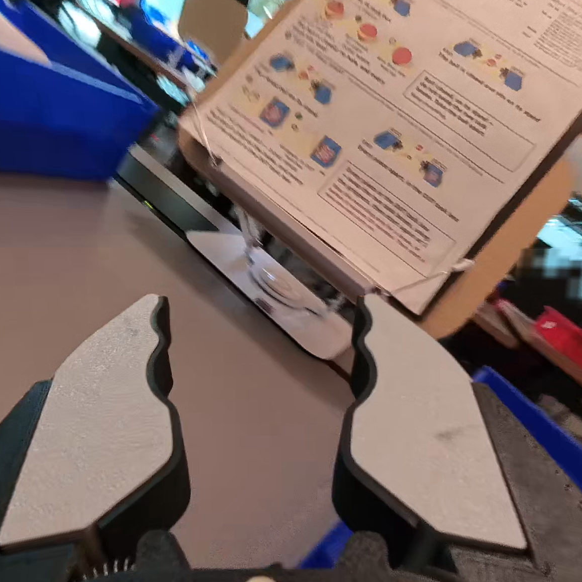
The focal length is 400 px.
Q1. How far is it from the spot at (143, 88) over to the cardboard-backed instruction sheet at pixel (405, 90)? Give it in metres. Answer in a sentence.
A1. The actual distance between the spot at (143, 88) and the cardboard-backed instruction sheet at pixel (405, 90) is close to 1.993 m.

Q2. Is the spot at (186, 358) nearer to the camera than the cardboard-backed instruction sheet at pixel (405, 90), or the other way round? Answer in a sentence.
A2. In this photo, of the cardboard-backed instruction sheet at pixel (405, 90) and the spot at (186, 358), the one closer to the camera is the spot at (186, 358).

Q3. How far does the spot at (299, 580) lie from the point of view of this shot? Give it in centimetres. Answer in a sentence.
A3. The range from the camera to the spot at (299, 580) is 5.0 cm.

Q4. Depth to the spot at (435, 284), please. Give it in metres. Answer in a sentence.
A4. In camera coordinates, the spot at (435, 284) has a depth of 0.369 m.

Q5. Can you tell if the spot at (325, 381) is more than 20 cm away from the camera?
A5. Yes

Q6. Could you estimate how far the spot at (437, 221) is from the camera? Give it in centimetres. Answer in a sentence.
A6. Along the camera's viewing axis, the spot at (437, 221) is 38.8 cm out.

